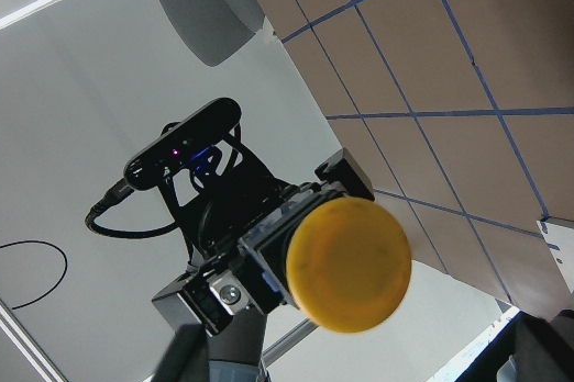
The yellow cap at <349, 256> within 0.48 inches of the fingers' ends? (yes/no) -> no
